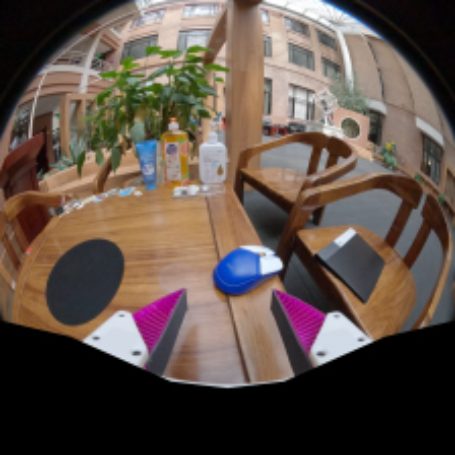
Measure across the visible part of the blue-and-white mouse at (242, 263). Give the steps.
True span ≈ 5.4 cm
Edges: (235, 251), (255, 284)
Span in pixels = √((255 − 235)² + (284 − 251)²) = 39 px
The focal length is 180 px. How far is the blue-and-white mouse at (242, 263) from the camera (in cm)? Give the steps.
Depth = focal length × true span ÷ span in pixels = 180 × 5.4 ÷ 39 = 24.9 cm
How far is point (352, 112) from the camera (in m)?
4.642
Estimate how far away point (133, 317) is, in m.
0.093
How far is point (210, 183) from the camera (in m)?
0.542
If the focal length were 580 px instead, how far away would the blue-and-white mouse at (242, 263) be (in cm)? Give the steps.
Depth = focal length × true span ÷ span in pixels = 580 × 5.4 ÷ 39 = 80.3 cm
